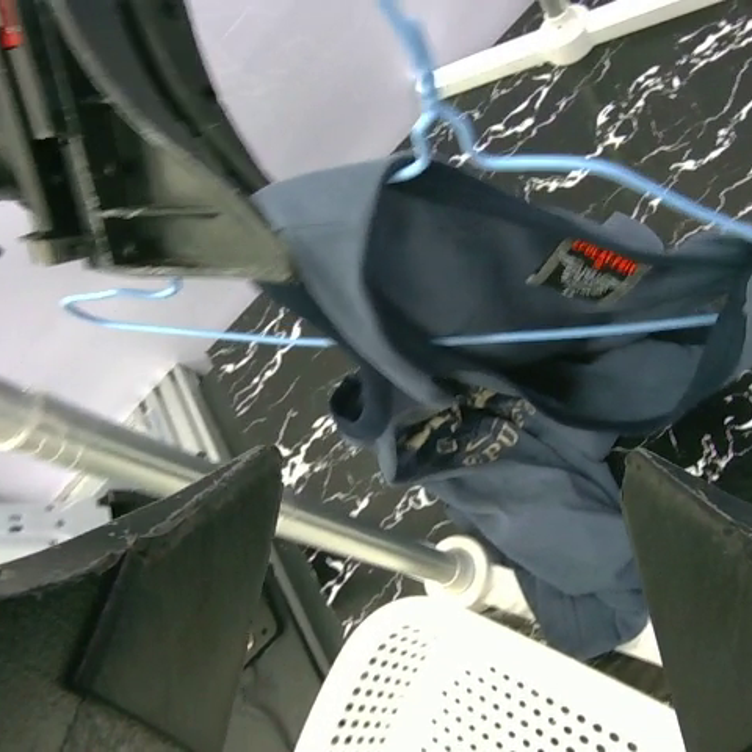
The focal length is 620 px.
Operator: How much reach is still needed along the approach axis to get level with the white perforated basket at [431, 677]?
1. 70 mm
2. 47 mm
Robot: 2
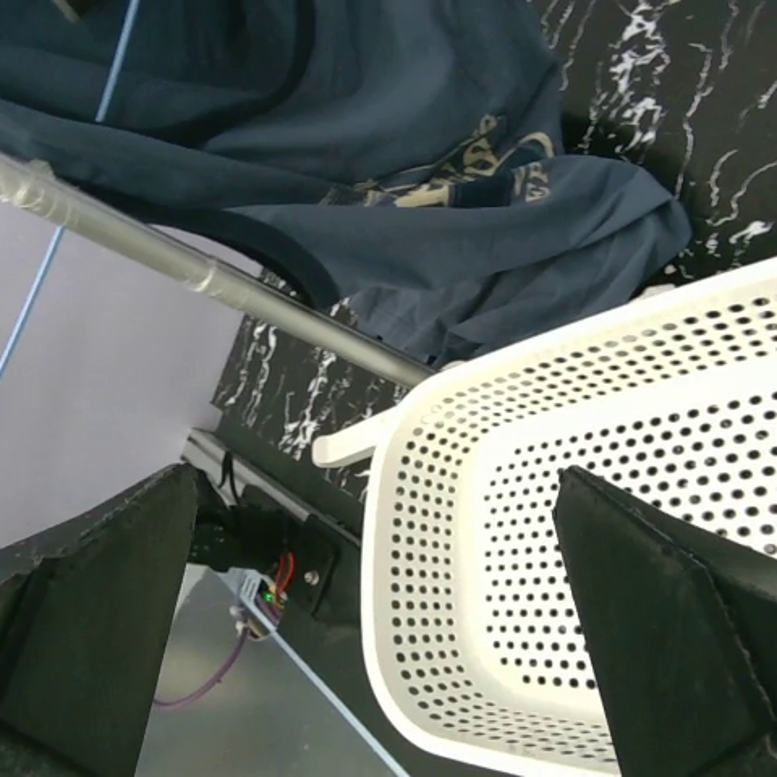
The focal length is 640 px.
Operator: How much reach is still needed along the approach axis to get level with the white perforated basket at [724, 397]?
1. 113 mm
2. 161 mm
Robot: 2
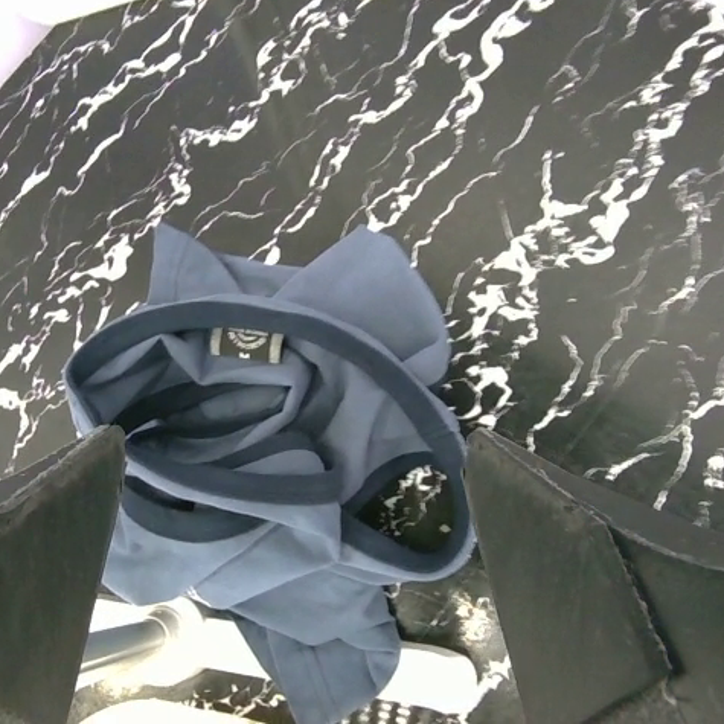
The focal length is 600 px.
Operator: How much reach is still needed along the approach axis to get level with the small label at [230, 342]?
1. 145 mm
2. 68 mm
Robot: 1
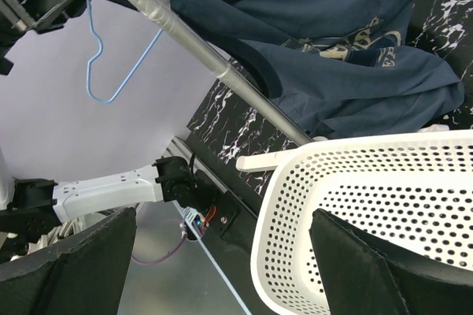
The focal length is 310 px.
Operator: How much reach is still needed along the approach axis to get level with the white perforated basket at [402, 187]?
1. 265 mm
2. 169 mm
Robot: 2
